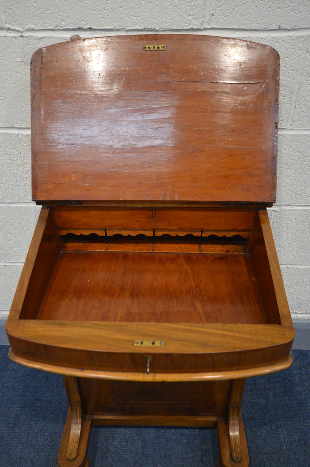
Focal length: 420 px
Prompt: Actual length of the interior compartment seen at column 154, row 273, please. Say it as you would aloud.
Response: fifty-two centimetres

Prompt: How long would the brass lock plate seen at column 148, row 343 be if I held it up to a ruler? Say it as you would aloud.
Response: five centimetres

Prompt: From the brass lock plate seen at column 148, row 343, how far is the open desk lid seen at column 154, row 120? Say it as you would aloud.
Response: forty-nine centimetres

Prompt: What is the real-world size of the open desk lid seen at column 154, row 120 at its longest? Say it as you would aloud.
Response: fifty-four centimetres

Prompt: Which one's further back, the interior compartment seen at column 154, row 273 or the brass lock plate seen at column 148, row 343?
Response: the interior compartment

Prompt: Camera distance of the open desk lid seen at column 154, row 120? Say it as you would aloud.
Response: ninety-four centimetres

